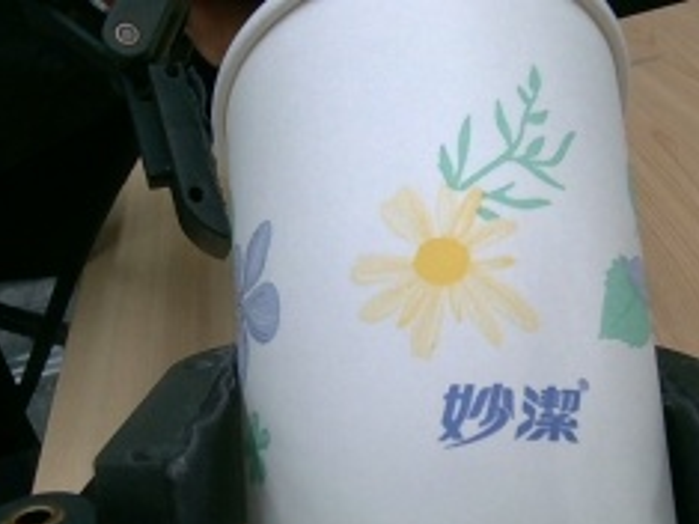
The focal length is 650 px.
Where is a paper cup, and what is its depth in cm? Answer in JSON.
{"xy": [459, 498], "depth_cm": 7.0}
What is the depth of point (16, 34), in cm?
27.3
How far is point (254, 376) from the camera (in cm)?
8.5
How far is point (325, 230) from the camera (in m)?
0.080
